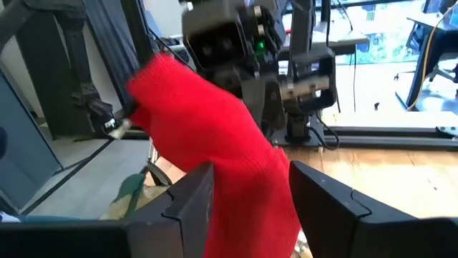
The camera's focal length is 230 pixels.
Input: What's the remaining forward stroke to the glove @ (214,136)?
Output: Something like 0.2 inches.
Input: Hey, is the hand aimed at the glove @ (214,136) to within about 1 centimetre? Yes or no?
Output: no
